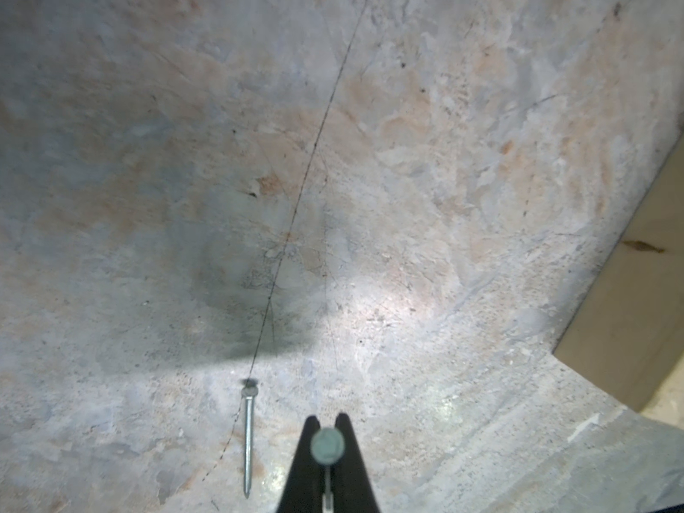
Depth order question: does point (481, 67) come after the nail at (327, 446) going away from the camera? yes
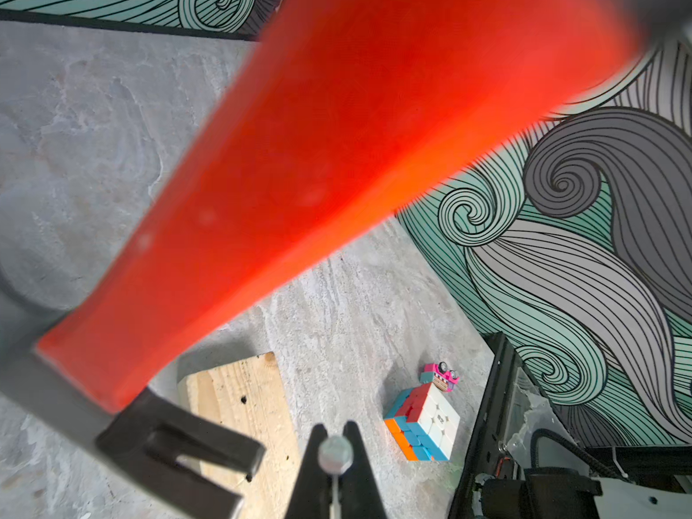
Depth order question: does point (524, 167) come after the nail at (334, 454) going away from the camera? yes
